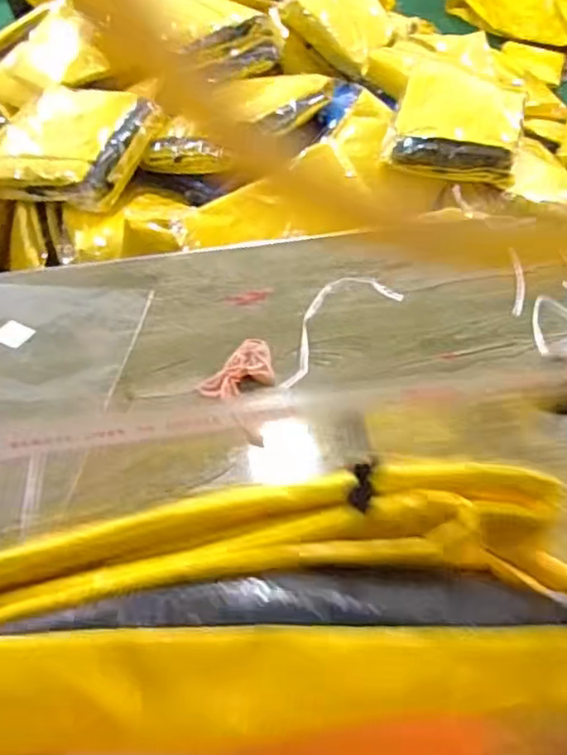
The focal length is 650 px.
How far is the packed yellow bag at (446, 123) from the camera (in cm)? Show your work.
Edge pixels: (395, 108), (520, 140)
Physical size ≈ 24.0 cm
Size in pixels = √((520 − 395)² + (140 − 108)²) = 129 px
Distance from the camera = focal length × physical size / size in pixels = 650 × 24.0 / 129 = 120.9 cm
